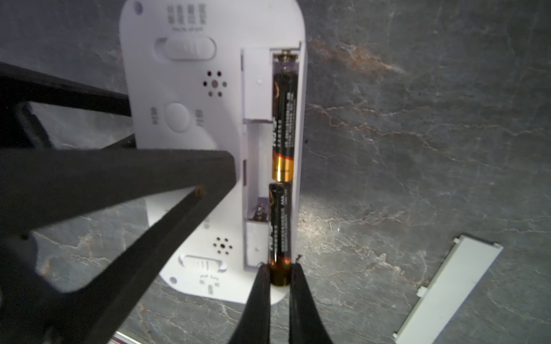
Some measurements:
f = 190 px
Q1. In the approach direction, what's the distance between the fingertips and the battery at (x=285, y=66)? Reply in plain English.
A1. Roughly 2.0 cm.

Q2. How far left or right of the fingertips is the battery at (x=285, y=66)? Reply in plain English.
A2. That's 0.3 cm to the right.

